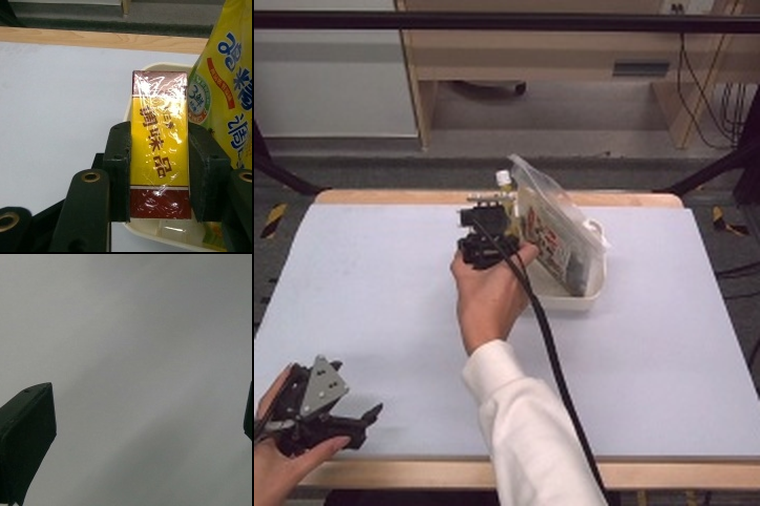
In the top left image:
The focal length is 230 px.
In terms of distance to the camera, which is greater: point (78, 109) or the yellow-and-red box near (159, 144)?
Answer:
Point (78, 109)
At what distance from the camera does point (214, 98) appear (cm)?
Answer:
~14.7 centimetres
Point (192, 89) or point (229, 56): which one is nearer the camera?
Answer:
Point (229, 56)
